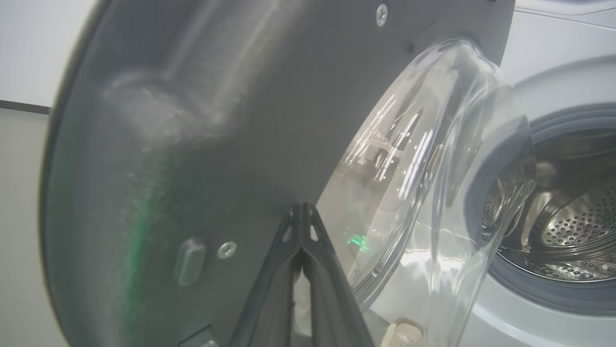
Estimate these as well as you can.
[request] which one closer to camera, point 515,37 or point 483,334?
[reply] Point 515,37
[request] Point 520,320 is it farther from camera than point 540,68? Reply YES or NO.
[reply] YES
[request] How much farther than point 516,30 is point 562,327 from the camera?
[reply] 52 mm
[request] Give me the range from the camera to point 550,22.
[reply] 284 mm
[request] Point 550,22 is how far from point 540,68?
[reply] 57 mm
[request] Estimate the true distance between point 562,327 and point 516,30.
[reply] 471 mm
